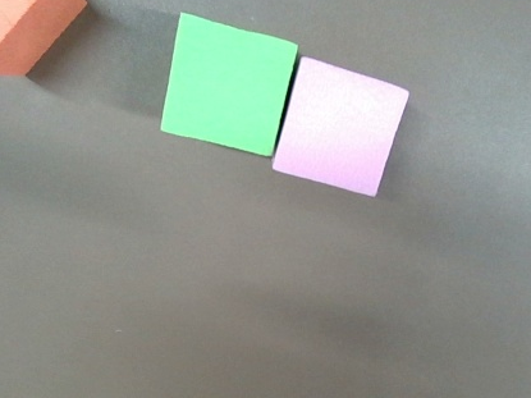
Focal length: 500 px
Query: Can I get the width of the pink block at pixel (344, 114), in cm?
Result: My estimate is 6cm.
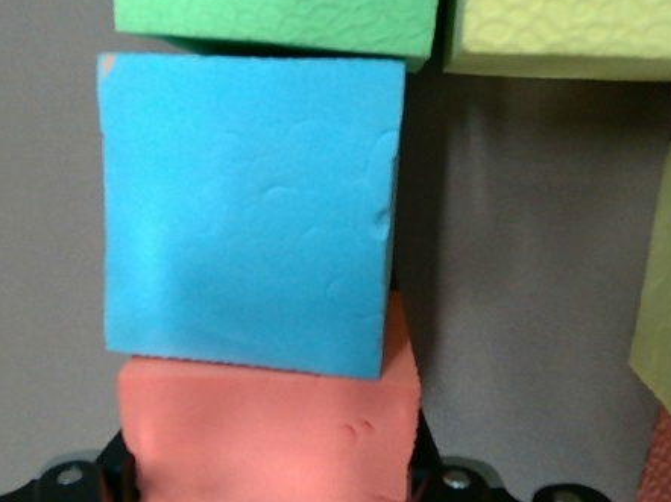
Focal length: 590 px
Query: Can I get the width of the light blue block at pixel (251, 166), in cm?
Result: My estimate is 6cm.
